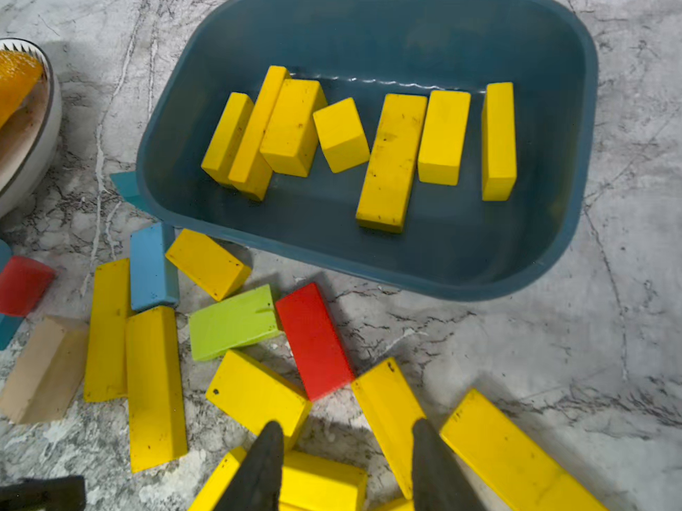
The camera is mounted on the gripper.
> If this image were rotated 180 degrees, which side of the lime-green block at (x=236, y=323) would the gripper be on, left or right?
Left.
> Which way should a virtual pan shift the view, right or left, so that the lime-green block at (x=236, y=323) drifts toward the centre?
Left.
